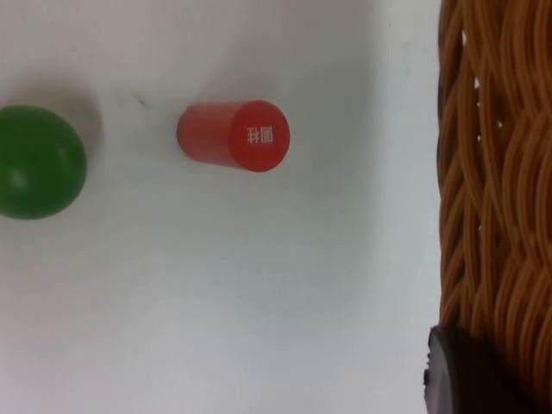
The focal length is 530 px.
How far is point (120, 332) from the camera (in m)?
0.262
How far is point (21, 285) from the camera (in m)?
0.237
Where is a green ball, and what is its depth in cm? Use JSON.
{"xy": [38, 161], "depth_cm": 19.6}
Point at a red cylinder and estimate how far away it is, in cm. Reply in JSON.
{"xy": [233, 136], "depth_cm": 21.5}
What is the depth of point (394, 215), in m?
0.342
